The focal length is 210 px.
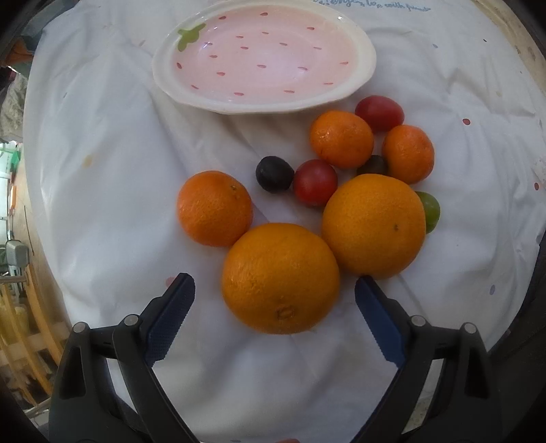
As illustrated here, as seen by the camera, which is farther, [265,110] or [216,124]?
[216,124]

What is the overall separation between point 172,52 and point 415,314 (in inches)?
11.67

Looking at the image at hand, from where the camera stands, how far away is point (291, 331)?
0.310 feet

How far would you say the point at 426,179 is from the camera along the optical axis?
13.2 centimetres

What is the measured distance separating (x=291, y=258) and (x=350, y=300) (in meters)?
0.061

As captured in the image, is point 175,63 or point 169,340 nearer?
point 169,340

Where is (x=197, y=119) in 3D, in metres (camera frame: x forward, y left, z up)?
(0.135, 0.056, 0.073)

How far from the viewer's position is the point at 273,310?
0.089 meters

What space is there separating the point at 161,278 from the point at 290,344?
0.091m

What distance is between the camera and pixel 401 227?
9.2 centimetres

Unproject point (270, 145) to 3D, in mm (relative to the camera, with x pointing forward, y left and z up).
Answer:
(138, 3, 50)

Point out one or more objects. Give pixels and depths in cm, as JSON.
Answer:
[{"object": "strawberry dish", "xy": [264, 55], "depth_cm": 15.3}, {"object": "sheet", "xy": [102, 170], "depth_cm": 12.0}]

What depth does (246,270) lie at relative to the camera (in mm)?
91

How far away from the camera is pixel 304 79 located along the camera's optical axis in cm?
14.8

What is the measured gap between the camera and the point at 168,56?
0.130 metres

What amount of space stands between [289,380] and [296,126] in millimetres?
172

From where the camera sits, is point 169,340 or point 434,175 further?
point 434,175

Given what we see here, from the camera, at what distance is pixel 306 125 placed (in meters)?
0.139
